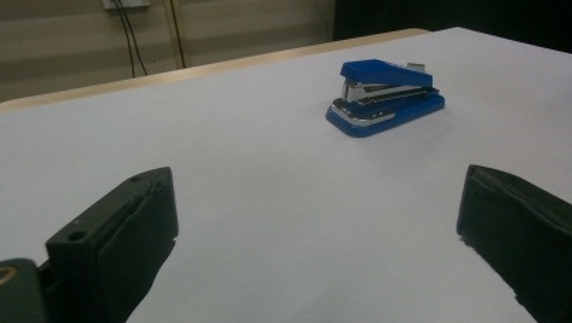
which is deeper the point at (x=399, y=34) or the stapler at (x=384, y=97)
The point at (x=399, y=34), I'd say.
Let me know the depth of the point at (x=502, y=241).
7.6 cm.
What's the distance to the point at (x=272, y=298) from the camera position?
That's 16.8 cm.
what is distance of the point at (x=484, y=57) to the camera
Looks like 47.9 cm.
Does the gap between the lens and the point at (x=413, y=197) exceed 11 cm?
yes
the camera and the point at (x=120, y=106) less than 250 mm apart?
no
